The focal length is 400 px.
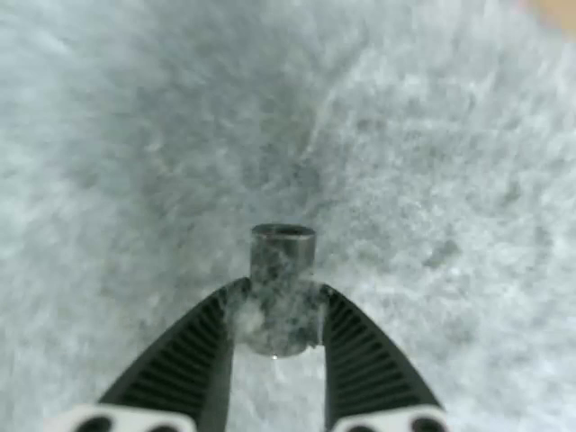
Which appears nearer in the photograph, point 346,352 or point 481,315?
point 346,352

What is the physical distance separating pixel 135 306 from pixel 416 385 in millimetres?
119

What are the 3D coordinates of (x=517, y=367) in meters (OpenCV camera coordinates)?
(0.081, 0.056, 0.150)

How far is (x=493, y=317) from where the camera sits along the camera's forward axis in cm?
15.0

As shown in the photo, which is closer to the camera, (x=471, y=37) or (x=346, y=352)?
(x=346, y=352)

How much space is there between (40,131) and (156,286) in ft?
0.25

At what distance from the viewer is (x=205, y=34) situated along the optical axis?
15.3 cm

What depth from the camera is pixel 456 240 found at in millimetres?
150

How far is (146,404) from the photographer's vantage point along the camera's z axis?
0.08 meters

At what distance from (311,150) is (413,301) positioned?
0.07 m

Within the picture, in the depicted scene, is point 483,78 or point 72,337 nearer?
point 483,78

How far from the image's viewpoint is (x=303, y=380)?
0.521ft

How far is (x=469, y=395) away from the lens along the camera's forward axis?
0.15 meters

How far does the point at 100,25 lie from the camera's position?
15.7cm

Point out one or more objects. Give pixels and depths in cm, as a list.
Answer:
- dark grey sleeve [281, 271]: 10.9 cm

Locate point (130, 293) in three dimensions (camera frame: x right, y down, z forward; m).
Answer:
(-0.067, 0.031, 0.164)

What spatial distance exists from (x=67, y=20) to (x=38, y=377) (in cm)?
14.5

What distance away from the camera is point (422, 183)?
0.493 ft
